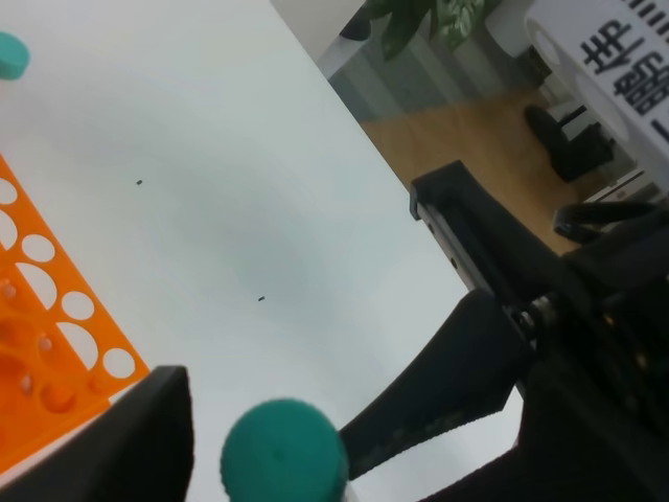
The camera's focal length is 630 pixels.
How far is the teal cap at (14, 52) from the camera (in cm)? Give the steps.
Physical span ≈ 1.9 cm
Endpoints: (14, 37), (14, 78)
Span in the image = 78 − 37 = 41 px
Distance from the camera = focal length × physical span ÷ span in the image = 630 × 1.9 ÷ 41 = 29.2 cm
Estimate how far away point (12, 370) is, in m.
0.292
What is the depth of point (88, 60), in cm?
49.9
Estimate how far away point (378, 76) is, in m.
2.881
